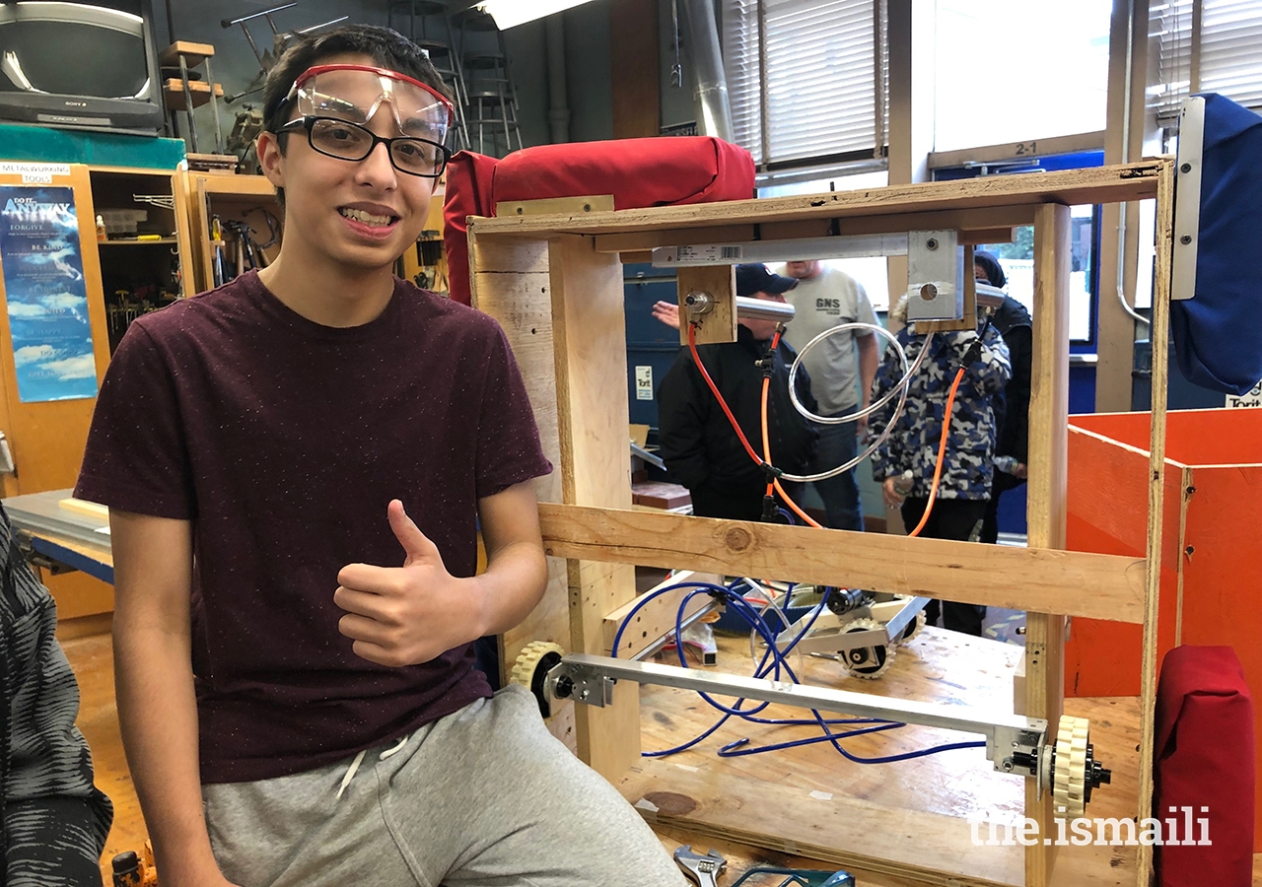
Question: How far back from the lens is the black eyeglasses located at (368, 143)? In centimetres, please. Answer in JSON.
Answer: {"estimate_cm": 107.5}

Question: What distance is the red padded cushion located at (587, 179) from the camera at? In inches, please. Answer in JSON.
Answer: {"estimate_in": 50.9}

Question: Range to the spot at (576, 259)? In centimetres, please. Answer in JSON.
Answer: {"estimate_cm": 137.3}

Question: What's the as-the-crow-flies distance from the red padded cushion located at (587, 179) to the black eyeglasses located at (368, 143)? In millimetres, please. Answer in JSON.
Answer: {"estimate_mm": 282}

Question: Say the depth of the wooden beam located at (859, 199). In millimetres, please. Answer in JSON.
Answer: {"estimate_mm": 1097}

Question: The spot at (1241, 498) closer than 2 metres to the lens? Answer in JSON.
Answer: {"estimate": true}

